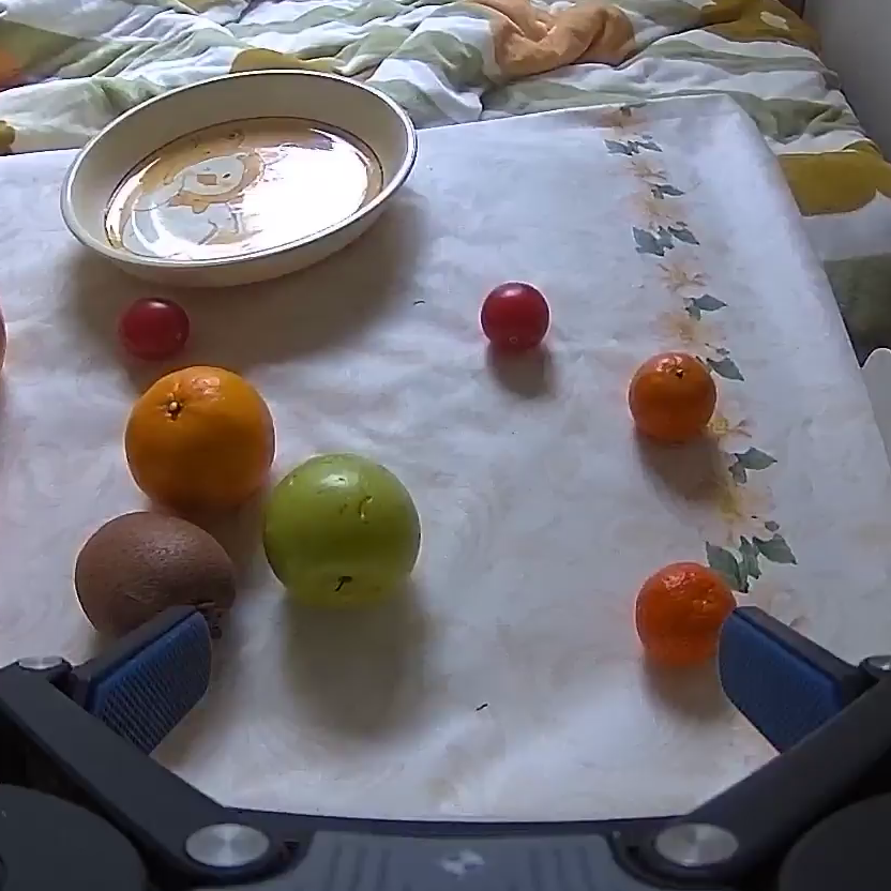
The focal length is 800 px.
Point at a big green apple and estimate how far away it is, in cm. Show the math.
Position in the image: (340, 527)
Opposite edges: (262, 538), (418, 522)
Span in the image = sqrt((418 - 262)^2 + (538 - 522)^2) = 157 px
True span: about 5.2 cm
Distance from the camera = focal length * true span / span in the image = 800 * 5.2 / 157 = 26.5 cm
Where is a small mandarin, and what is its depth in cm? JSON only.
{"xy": [682, 612], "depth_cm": 25.0}
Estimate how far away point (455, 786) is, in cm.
23.5
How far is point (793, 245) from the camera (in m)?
0.396
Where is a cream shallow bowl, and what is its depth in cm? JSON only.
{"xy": [244, 179], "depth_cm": 42.9}
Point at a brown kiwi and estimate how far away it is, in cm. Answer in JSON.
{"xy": [154, 571], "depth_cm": 24.0}
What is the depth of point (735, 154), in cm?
45.4
